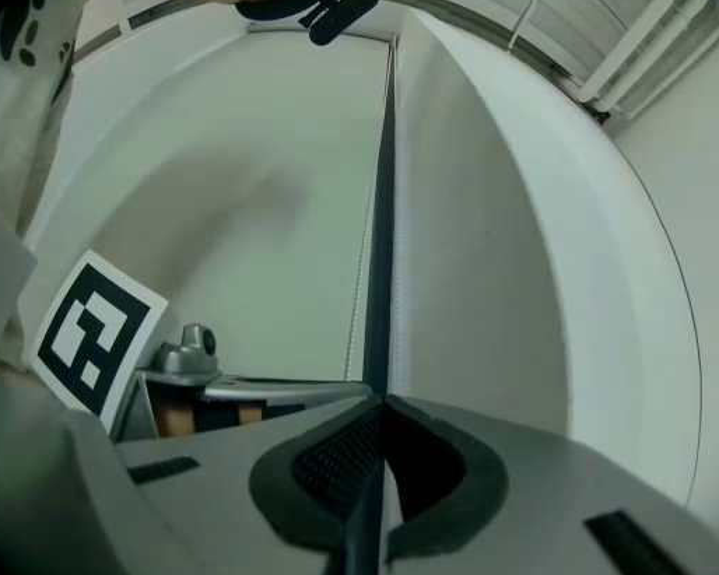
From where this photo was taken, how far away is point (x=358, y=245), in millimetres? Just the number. 263
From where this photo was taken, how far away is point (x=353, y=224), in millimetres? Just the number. 272
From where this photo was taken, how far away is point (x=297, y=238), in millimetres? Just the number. 252
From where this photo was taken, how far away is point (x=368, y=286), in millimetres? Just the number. 248
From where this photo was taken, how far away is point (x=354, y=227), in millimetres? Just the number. 271
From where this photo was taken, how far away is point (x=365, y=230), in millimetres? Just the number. 272
